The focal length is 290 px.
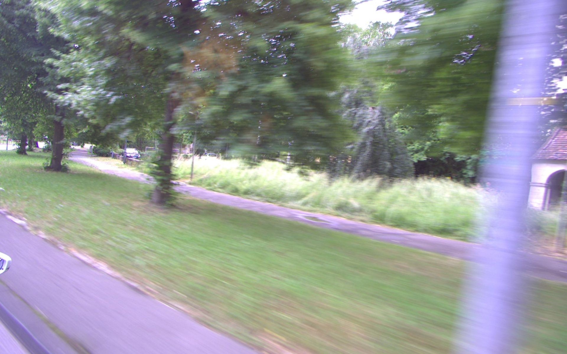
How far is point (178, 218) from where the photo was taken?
6247 mm

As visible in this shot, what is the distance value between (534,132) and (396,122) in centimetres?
338

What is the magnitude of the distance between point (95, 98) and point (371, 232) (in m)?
8.33

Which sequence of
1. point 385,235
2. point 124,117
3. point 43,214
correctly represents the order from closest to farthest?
1. point 43,214
2. point 124,117
3. point 385,235

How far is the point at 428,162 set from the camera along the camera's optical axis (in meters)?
25.6

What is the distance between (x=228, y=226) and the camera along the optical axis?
6056 millimetres

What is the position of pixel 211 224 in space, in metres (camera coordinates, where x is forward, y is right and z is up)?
(6.24, -1.57, -0.82)

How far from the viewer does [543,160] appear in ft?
6.12

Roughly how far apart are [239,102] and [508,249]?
4.72m

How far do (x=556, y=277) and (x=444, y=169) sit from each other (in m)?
21.1

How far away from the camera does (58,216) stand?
5.57m

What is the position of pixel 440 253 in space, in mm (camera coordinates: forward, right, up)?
(6446, 3438, -1466)

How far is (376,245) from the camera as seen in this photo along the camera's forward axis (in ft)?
20.6

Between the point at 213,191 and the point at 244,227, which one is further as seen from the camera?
the point at 213,191

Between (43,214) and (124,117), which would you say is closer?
(43,214)

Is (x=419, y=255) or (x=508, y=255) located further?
(x=419, y=255)

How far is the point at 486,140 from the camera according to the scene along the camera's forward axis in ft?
18.9

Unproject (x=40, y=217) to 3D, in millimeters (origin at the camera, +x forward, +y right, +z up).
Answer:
(5408, -4540, -583)

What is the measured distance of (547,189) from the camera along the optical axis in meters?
1.83

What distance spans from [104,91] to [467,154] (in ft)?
30.6

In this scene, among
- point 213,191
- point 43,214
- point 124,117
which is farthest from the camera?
point 213,191

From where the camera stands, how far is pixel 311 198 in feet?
41.2

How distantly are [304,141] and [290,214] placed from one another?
3.85 meters
